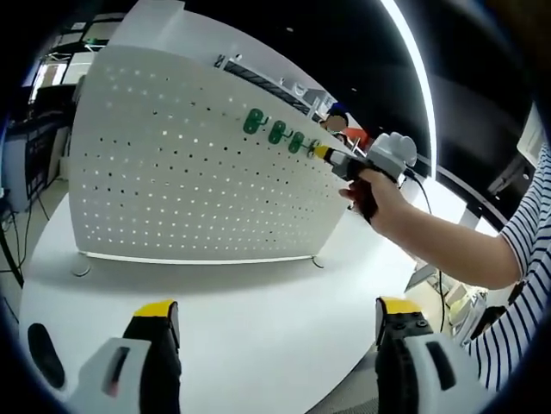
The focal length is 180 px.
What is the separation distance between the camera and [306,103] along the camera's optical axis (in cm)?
237.0

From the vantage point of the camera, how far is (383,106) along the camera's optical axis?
2599mm

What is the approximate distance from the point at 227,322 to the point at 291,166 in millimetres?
327

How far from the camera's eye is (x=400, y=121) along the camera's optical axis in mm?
2727

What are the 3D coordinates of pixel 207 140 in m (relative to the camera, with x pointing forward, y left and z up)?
(0.250, 0.106, 0.116)

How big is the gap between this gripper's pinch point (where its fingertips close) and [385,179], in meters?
0.224

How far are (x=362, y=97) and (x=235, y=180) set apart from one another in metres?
3.650

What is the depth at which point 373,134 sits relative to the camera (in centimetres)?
410.2

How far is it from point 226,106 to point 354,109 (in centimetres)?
417.4

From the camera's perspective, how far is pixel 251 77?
196.5cm

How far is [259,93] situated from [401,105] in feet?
11.430

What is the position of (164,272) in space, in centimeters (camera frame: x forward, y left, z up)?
(30.3, 22.7, -11.5)

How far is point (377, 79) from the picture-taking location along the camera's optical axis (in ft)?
6.331

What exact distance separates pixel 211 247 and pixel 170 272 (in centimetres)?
10.5

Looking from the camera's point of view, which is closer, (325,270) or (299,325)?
(299,325)

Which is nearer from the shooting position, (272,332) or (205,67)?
(205,67)

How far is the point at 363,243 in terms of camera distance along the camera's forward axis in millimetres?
1095

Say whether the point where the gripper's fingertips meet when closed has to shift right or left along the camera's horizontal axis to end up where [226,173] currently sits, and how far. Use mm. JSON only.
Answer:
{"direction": "left", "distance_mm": 83}

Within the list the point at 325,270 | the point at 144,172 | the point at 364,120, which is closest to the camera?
the point at 144,172

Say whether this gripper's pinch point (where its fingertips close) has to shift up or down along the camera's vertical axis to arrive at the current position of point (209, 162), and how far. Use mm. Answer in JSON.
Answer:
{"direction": "up", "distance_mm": 136}

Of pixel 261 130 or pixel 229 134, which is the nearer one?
pixel 229 134

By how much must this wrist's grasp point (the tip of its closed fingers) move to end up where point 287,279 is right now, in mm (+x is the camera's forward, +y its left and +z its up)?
(348, -33, -123)

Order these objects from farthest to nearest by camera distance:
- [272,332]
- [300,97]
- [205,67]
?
[300,97] > [272,332] > [205,67]

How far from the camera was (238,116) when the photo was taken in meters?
0.253

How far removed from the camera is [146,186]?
0.232 m

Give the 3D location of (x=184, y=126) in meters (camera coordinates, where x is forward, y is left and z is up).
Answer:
(0.218, 0.134, 0.130)

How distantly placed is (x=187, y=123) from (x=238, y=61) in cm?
218.8
